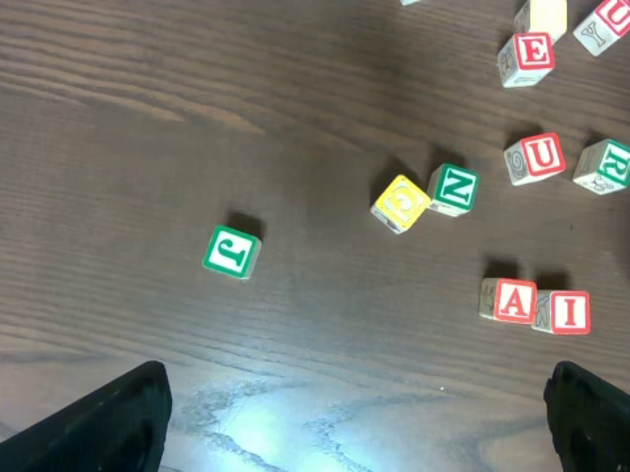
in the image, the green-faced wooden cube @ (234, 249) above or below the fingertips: Above.
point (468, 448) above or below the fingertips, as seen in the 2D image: Below.
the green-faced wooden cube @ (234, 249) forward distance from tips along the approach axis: 18.5 centimeters.
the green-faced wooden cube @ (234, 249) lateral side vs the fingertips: Left.
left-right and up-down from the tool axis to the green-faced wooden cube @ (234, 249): Left by 8.2 centimeters, down by 6.4 centimeters.
